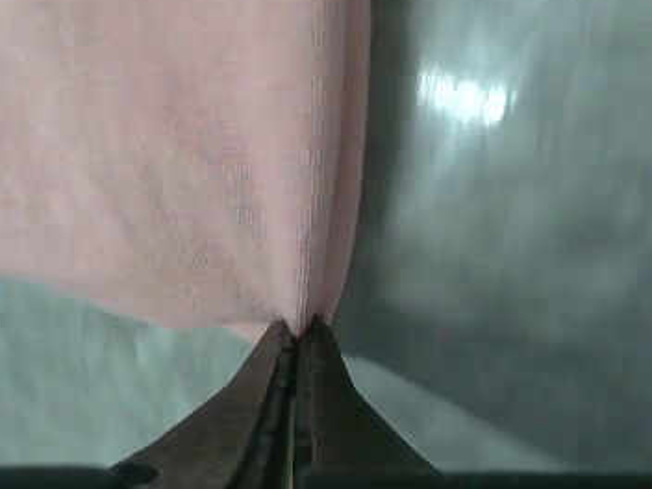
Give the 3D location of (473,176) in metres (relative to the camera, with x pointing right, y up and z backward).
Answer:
(0.025, 0.012, -0.126)

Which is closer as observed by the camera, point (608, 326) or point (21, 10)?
point (608, 326)

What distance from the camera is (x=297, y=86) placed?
0.402 ft

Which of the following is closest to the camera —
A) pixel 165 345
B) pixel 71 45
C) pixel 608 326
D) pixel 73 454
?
pixel 608 326

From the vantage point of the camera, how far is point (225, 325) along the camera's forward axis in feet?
0.522

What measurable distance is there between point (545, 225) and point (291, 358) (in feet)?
0.158

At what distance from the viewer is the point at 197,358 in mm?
181

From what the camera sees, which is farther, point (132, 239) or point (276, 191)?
point (132, 239)

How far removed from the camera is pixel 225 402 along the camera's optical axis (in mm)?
100

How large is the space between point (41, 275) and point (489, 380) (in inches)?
4.38

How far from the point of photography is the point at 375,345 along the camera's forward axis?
0.497ft

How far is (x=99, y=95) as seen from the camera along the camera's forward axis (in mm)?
148

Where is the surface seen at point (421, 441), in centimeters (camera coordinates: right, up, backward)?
(2.0, -4.2, -15.6)

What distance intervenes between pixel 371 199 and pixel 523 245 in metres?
0.029

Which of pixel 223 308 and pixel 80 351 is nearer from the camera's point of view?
pixel 223 308

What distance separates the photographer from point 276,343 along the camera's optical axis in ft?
0.422

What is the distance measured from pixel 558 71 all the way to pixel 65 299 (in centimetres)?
14.3

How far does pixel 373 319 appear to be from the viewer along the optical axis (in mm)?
149

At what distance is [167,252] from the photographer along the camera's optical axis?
0.154 metres

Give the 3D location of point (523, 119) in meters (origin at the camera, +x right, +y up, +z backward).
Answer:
(0.032, 0.020, -0.117)

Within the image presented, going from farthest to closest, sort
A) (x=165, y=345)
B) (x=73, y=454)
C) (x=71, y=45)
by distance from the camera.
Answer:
1. (x=73, y=454)
2. (x=165, y=345)
3. (x=71, y=45)

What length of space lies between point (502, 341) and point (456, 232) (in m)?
0.023

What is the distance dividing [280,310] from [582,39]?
0.073 m
